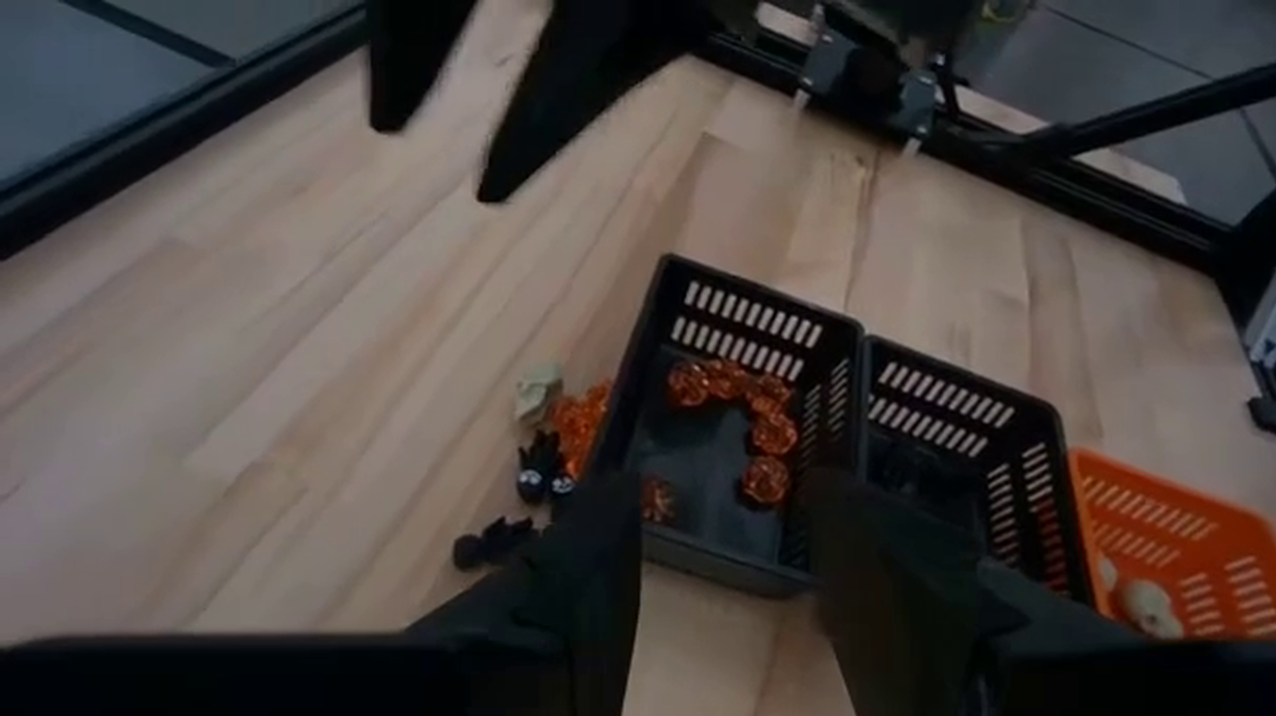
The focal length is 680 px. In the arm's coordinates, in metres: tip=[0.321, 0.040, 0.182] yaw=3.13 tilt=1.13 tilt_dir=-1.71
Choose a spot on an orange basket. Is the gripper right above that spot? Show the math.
Orange basket: at (1182, 540)
Where the gripper would land: below the image
Offset right in the image: about 0.307 m
Offset up in the image: about 0.127 m
Image right, in the arm's axes = (cos(yaw), sin(yaw)) = (cos(3.13), sin(3.13)) = (-1.000, 0.012)
Image up, in the arm's axes = (-sin(yaw), cos(yaw)) = (-0.012, -1.000)
Move = offset right * image right + offset up * image up = 0.307 * (-1.000, 0.012) + 0.127 * (-0.012, -1.000) = (-0.309, -0.123) m
New position = tip + move = (0.321, 0.040) + (-0.309, -0.123) = (0.012, -0.083) m
Distance to move = sqrt((-0.309)^2 + (-0.123)^2) = 0.333 m
Lined up (within 0.02 m)? 0.333 >= 0.02, so no
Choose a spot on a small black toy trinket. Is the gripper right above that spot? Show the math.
Small black toy trinket: at (540, 455)
Where the gripper would land: below the image
Offset right in the image: about -0.032 m
Offset up in the image: about 0.132 m
Image right, in the arm's axes = (cos(yaw), sin(yaw)) = (cos(3.13), sin(3.13)) = (-1.000, 0.012)
Image up, in the arm's axes = (-sin(yaw), cos(yaw)) = (-0.012, -1.000)
Move = offset right * image right + offset up * image up = -0.032 * (-1.000, 0.012) + 0.132 * (-0.012, -1.000) = (0.030, -0.132) m
New position = tip + move = (0.321, 0.040) + (0.030, -0.132) = (0.351, -0.092) m
Distance to move = sqrt(0.030^2 + (-0.132)^2) = 0.135 m
Lined up (within 0.02 m)? 0.135 >= 0.02, so no
